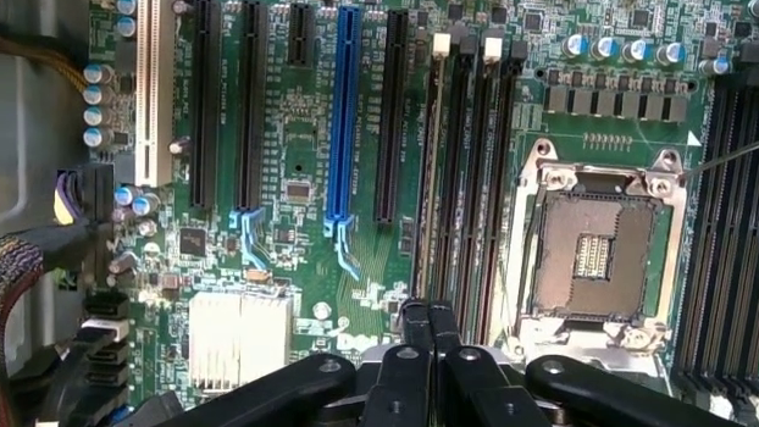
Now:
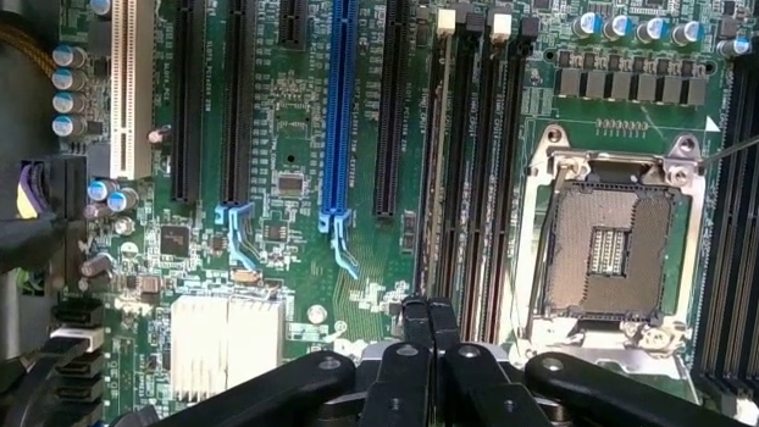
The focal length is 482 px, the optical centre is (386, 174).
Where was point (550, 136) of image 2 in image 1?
[540, 148]
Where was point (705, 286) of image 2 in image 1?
[686, 290]
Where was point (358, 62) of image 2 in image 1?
[361, 79]
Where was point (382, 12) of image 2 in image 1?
[383, 33]
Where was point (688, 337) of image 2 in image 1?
[668, 337]
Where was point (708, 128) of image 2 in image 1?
[690, 143]
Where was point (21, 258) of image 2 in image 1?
[60, 259]
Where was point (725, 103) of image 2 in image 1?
[706, 119]
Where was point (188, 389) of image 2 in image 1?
[204, 377]
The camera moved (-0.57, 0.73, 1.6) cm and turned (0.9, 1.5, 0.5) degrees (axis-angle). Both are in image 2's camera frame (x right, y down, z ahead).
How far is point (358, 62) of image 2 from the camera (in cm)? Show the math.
Match in image 1: (361, 79)
Lens distortion: small
Without the rotation = (361, 79) rotated by (-0.9, -1.5, -0.5) degrees = (348, 87)
Shift in y = 87 − 62 = 25 px
Pixels from centre = 87 − 174 = -87 px
Depth = (focal length × move down − pixels from centre × move ahead) / shift = (482 × 0.73 − (-87) × 1.6) / 25 = (351.86 − (-139.2)) / 25 = 491.06 / 25 = 19.6 cm
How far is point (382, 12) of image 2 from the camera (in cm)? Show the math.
Match in image 1: (383, 33)
Lens distortion: small
Without the rotation = (383, 33) rotated by (-0.9, -1.5, -0.5) degrees = (369, 41)
Shift in y = 41 − 12 = 29 px
Pixels from centre = 41 − 174 = -133 px
Depth = (focal length × move down − pixels from centre × move ahead) / shift = (482 × 0.73 − (-133) × 1.6) / 29 = (351.86 − (-212.8)) / 29 = 564.66 / 29 = 19.5 cm
